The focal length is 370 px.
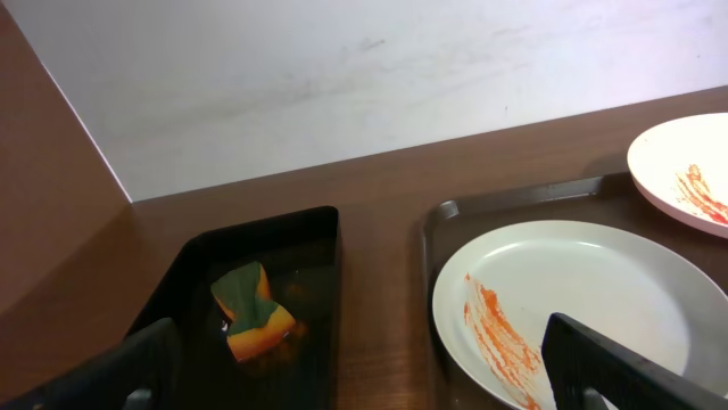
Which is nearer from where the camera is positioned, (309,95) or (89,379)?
(89,379)

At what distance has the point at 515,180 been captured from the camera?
1.476ft

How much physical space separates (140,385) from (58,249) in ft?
2.118

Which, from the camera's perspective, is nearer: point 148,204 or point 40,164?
point 40,164

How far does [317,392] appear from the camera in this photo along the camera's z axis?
26.8cm

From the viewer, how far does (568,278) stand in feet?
0.989

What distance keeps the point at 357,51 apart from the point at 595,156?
0.354 m

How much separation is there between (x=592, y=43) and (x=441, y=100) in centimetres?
22.2

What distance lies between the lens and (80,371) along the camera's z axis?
6.7 cm

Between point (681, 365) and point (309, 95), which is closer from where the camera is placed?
point (681, 365)

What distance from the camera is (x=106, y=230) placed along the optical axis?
2.020ft

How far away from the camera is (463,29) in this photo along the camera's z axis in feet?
1.719

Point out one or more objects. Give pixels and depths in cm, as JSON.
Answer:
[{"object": "sponge", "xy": [253, 313], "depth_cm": 31.5}]

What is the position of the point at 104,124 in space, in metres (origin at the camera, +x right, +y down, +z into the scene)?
(-0.457, -0.141, 0.638)

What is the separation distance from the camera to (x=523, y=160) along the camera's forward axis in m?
0.485

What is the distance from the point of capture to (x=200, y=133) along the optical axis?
0.636 metres

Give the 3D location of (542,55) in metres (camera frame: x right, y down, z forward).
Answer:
(0.257, -0.220, 0.536)

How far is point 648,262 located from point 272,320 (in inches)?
12.01
